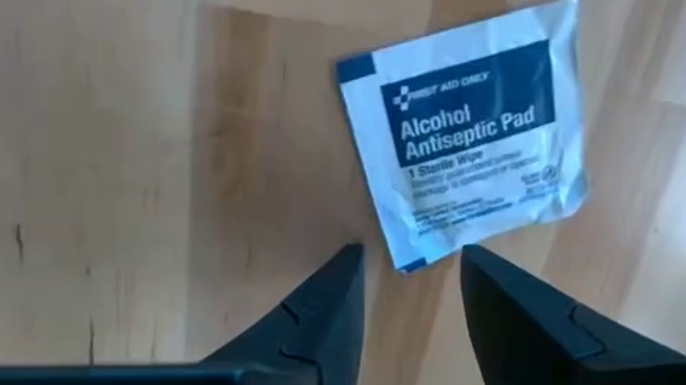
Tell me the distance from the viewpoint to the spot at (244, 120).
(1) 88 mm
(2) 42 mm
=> 1
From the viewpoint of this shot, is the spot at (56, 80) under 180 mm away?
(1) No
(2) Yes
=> 2
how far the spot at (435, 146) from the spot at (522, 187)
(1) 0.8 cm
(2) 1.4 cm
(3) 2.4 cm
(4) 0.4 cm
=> 3
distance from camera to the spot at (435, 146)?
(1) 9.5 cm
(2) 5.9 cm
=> 1
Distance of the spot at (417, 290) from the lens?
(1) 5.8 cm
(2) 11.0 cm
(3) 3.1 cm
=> 2
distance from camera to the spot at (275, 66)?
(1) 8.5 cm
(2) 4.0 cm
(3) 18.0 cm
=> 1
